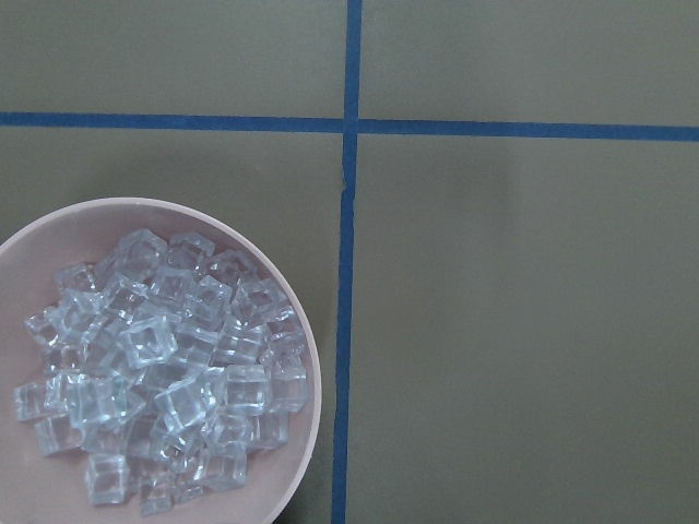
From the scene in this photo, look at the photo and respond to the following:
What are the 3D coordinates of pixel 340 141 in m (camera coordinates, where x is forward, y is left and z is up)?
(0.357, 0.008, 0.084)

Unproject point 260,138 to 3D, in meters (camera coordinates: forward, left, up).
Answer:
(0.358, 0.064, 0.087)

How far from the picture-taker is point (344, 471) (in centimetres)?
36.0

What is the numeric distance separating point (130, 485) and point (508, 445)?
0.25m

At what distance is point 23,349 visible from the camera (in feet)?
1.02

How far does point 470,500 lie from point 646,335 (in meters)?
0.17

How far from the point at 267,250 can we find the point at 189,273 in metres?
0.07

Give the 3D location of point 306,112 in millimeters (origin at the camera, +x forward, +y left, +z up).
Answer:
(357, 31, 104)

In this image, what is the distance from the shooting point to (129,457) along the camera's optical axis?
0.31 m

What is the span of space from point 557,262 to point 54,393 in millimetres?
339

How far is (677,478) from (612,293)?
0.14 meters

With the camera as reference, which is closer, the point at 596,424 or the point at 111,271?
the point at 111,271

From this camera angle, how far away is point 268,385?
29.9cm

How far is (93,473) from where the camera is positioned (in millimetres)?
312

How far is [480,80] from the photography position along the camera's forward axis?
0.35 m

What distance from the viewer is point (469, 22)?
13.89 inches

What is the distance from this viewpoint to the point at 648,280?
35.4 cm

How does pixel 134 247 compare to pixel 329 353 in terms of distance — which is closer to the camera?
pixel 134 247

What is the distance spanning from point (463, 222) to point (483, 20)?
142 millimetres

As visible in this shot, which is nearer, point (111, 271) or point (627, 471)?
point (111, 271)

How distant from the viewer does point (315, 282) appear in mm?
359
